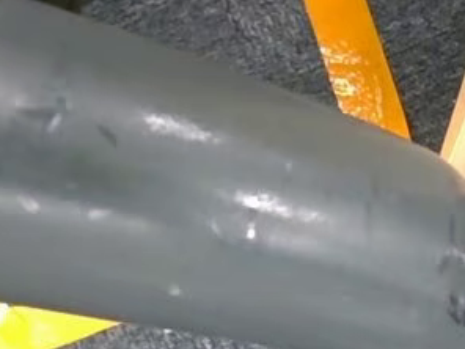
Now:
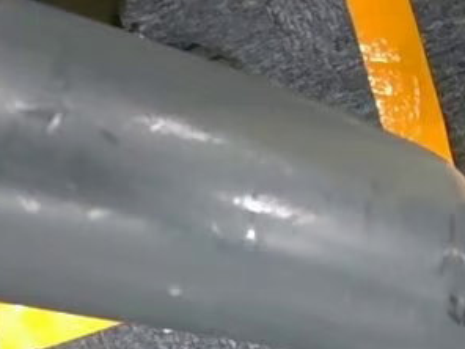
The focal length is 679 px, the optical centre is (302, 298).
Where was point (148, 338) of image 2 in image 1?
[124, 346]
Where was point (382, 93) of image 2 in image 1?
[344, 94]
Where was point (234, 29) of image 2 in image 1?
[196, 37]
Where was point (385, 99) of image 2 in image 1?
[347, 100]
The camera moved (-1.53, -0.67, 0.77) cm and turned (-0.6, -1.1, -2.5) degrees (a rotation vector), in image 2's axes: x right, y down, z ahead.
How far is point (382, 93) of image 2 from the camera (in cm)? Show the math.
Match in image 1: (344, 94)
Lens distortion: small
With the camera's turn undone = (344, 94) rotated by (0.6, 1.1, 2.5) degrees = (366, 88)
Shift in x = 366 - 382 = -16 px
Pixels from centre = 366 - 302 = 64 px
Depth = (focal length * move right - pixels from centre * move ahead) / shift = (679 * (-1.53) - 64 * 0.77) / (-16) = (-1038.87 - 49.28) / (-16) = -1088.15 / (-16) = 68.0 cm
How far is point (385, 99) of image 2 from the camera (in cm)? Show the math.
Match in image 1: (347, 100)
Lens distortion: small
With the camera's turn undone = (347, 100) rotated by (0.6, 1.1, 2.5) degrees = (369, 94)
Shift in x = 369 - 385 = -16 px
Pixels from centre = 369 - 302 = 67 px
Depth = (focal length * move right - pixels from centre * move ahead) / shift = (679 * (-1.53) - 67 * 0.77) / (-16) = (-1038.87 - 51.59) / (-16) = -1090.46 / (-16) = 68.2 cm
